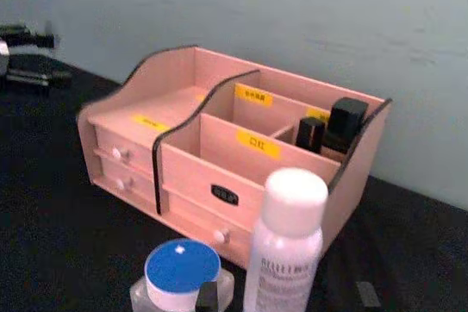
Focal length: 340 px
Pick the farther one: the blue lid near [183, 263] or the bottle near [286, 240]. blue lid
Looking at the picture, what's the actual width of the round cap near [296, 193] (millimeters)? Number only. 33
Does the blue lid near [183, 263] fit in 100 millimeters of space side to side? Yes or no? yes
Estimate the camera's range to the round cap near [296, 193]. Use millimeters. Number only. 178
